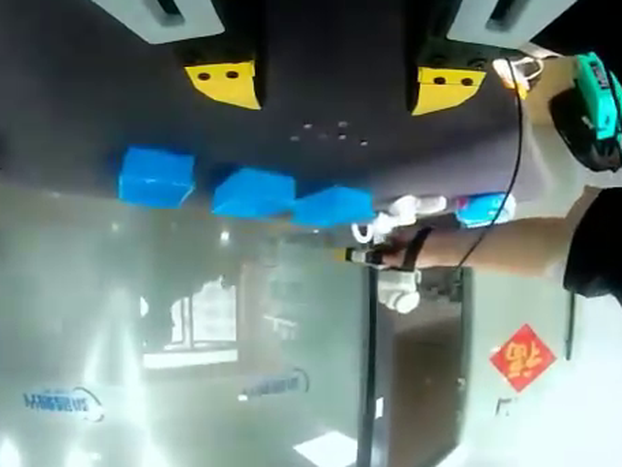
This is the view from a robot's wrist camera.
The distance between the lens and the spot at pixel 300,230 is 933 mm.
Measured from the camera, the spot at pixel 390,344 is 1047 mm away.
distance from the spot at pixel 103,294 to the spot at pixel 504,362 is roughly 1989 mm
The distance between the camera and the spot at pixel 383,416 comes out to 988 mm.
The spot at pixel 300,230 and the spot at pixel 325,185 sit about 386 mm from each other.
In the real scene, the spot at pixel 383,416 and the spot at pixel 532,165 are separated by 1069 mm, point to point.
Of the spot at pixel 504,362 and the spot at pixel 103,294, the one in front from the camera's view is the spot at pixel 103,294.
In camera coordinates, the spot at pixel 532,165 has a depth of 379 mm.
